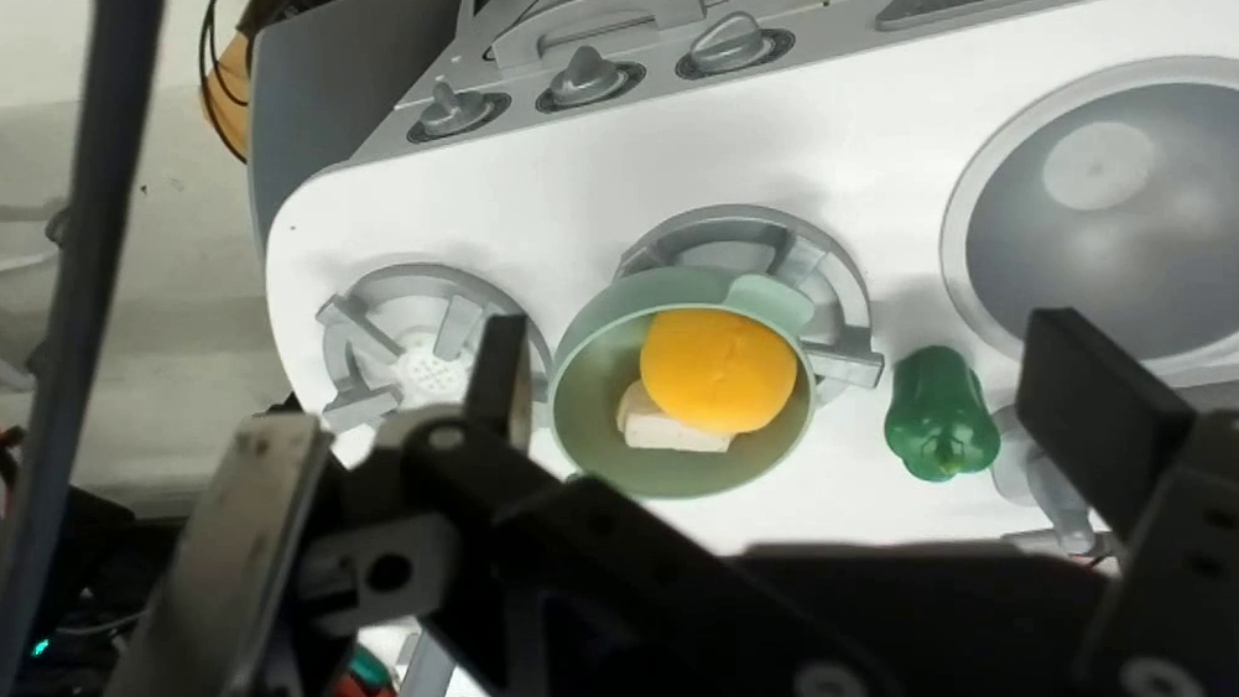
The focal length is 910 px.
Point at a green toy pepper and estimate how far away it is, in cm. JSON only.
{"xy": [940, 412], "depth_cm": 41.0}
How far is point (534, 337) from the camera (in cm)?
47.7
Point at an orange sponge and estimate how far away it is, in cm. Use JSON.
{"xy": [717, 368], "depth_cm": 37.8}
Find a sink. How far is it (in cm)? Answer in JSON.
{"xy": [1150, 214], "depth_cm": 41.1}
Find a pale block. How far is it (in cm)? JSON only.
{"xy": [673, 428], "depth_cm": 41.5}
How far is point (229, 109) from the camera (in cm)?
120.0
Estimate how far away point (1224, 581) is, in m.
0.082
